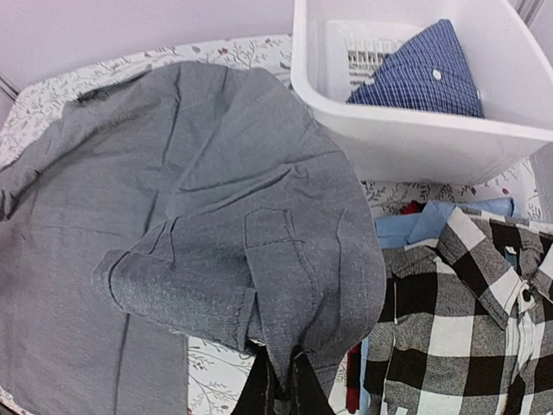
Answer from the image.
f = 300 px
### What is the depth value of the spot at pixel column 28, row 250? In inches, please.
15

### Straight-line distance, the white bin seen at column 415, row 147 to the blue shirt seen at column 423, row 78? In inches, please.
5

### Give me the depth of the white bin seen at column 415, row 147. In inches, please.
9

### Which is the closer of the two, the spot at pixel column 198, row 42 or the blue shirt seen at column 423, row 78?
blue shirt seen at column 423, row 78

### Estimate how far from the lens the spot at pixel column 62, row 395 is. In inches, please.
11

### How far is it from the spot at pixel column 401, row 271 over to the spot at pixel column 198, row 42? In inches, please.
20

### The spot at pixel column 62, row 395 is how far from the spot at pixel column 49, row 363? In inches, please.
2

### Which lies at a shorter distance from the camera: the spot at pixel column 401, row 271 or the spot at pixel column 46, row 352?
spot at pixel column 401, row 271

